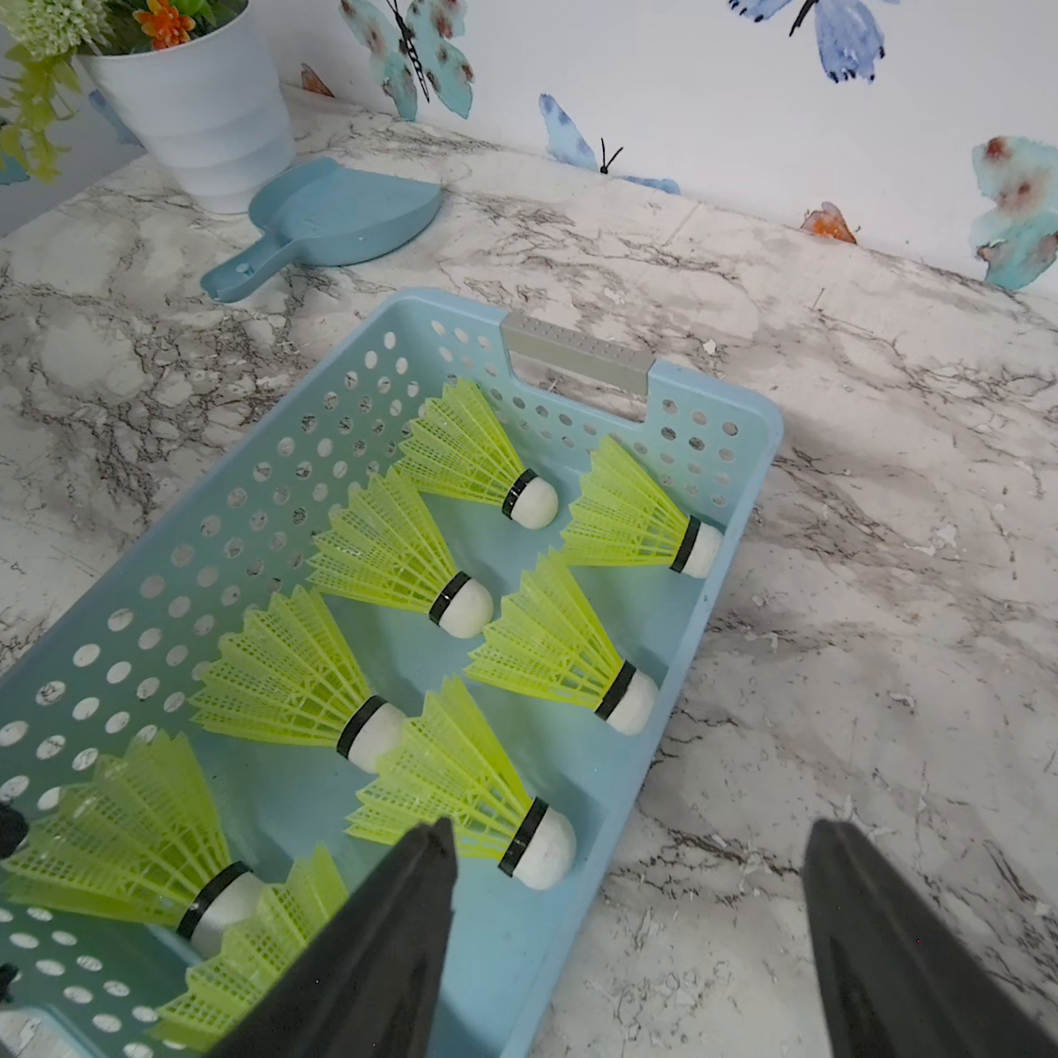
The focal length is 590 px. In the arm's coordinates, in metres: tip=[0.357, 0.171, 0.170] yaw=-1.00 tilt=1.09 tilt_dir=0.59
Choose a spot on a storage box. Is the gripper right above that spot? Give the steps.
Storage box: at (697, 433)
Going straight down, the gripper lands at: (631, 932)
Error right in the picture ≈ 0.034 m
Error up in the picture ≈ 0.177 m
Picture right, in the arm's axes = (cos(yaw), sin(yaw)) = (cos(-1.00), sin(-1.00)) = (0.540, -0.841)
Picture up, in the arm's axes = (-sin(yaw), cos(yaw)) = (0.841, 0.540)
Move = error right · picture right + error up · picture up = 0.034 · (0.540, -0.841) + 0.177 · (0.841, 0.540) = (0.167, 0.067) m
Target = tip + move = (0.357, 0.171) + (0.167, 0.067) = (0.524, 0.238) m
Distance to move = √(0.167² + 0.067²) = 0.180 m
Lined up (within 0.02 m)? 0.180 ≥ 0.02, so no
